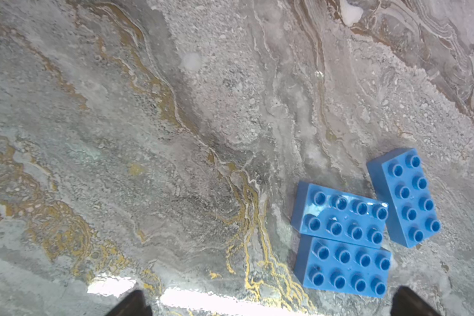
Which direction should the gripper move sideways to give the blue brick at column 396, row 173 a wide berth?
Left
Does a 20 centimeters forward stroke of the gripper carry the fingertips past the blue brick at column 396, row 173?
Yes
